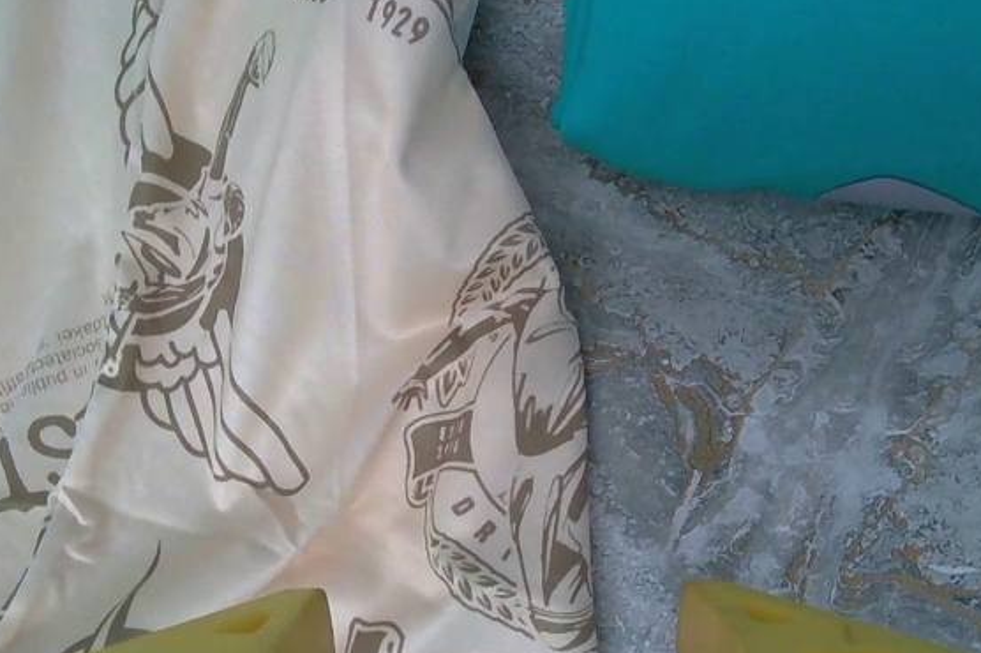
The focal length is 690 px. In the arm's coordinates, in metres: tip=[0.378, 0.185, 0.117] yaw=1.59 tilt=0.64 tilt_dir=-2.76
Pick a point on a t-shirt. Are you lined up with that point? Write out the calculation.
T-shirt: at (284, 286)
Where the gripper would land if lowered straight down: (595, 542)
Offset right in the image ≈ -0.083 m
Offset up in the image ≈ 0.071 m
Image right, in the arm's axes = (cos(yaw), sin(yaw)) = (cos(1.59), sin(1.59)) = (-0.019, 1.000)
Image up, in the arm's axes = (-sin(yaw), cos(yaw)) = (-1.000, -0.019)
Move = offset right * image right + offset up * image up = -0.083 * (-0.019, 1.000) + 0.071 * (-1.000, -0.019) = (-0.069, -0.084) m
Goal = tip + move = (0.378, 0.185) + (-0.069, -0.084) = (0.309, 0.101) m
Length of the move = sqrt((-0.069)^2 + (-0.084)^2) = 0.109 m
Lined up (within 0.02 m)? 0.109 >= 0.02, so no
